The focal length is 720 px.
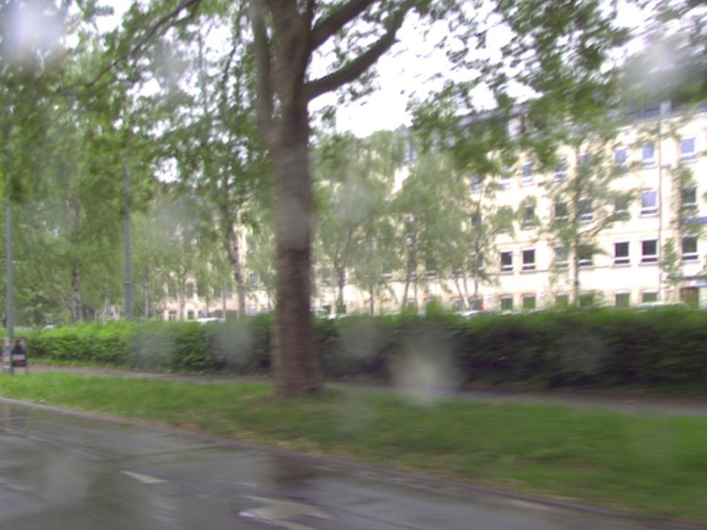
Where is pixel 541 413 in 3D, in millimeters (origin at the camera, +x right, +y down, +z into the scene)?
(2806, 2160, 10568)

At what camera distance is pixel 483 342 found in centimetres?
1507

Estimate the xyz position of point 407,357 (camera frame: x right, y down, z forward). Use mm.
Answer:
(1238, 2050, 16242)

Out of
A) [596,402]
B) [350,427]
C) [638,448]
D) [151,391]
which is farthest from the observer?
[151,391]

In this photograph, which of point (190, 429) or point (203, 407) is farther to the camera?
point (203, 407)

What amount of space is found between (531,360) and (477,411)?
12.3 ft

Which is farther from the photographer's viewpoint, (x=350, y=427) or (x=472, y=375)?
(x=472, y=375)

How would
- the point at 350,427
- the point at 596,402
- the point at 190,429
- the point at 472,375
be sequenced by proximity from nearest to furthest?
the point at 350,427 → the point at 190,429 → the point at 596,402 → the point at 472,375

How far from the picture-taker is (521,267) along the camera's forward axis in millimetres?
61996

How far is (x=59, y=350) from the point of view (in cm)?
2826

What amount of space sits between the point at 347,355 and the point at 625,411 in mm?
8299

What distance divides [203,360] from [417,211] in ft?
57.7

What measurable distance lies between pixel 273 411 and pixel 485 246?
138 feet

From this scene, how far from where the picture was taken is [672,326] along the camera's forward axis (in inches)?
504

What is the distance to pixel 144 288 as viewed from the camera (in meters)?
50.8

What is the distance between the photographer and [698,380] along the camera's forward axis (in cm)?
1242

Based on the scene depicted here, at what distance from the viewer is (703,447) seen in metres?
7.74

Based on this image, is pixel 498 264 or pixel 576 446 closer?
pixel 576 446

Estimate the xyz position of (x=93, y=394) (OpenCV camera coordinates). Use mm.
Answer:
(-5575, 2708, 15347)

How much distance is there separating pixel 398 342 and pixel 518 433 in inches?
287

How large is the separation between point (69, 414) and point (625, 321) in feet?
35.0

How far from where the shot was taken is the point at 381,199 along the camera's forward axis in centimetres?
3567

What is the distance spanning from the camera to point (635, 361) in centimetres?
1298
